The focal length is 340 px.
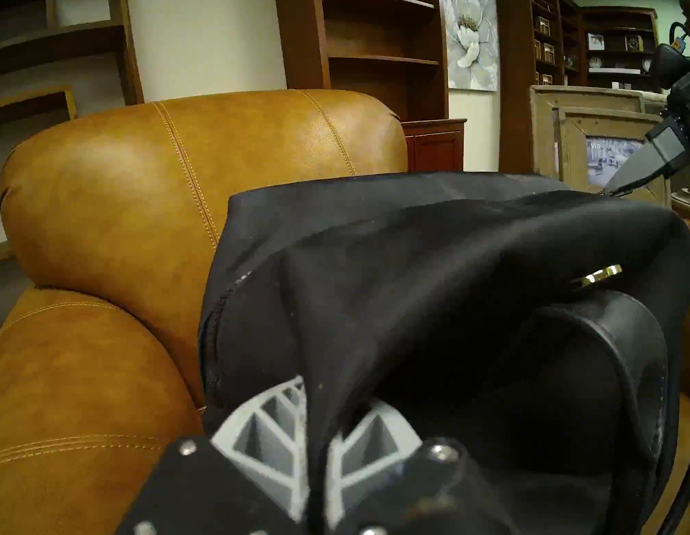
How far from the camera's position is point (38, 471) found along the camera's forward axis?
14.9 cm

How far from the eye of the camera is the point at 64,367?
0.26 m

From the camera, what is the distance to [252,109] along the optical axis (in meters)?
0.58

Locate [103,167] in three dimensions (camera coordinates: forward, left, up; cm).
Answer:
(42.9, 34.4, 14.9)

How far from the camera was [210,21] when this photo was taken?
1.35 m

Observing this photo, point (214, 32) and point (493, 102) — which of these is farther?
point (493, 102)

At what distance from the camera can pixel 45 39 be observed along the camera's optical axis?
0.81 meters

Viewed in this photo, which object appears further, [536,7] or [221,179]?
[536,7]

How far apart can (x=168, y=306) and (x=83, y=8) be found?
1.47 metres

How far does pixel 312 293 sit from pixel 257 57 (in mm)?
1790

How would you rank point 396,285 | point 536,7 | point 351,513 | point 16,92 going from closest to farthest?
point 351,513
point 396,285
point 16,92
point 536,7

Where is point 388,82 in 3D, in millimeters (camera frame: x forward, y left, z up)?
(2056, -279, 1149)

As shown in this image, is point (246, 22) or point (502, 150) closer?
point (246, 22)

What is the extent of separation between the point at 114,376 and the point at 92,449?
10.2 cm

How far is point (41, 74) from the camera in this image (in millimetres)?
992

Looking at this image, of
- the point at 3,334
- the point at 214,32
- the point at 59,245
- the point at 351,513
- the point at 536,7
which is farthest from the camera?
the point at 536,7

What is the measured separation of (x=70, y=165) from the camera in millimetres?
414

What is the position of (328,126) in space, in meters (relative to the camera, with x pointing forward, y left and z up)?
(0.634, 0.028, 0.268)

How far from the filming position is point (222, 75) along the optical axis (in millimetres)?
1455

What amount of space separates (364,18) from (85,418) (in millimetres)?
2266

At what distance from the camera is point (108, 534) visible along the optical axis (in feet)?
0.43

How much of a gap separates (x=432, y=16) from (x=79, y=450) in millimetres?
2395

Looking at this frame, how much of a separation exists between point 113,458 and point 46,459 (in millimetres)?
44
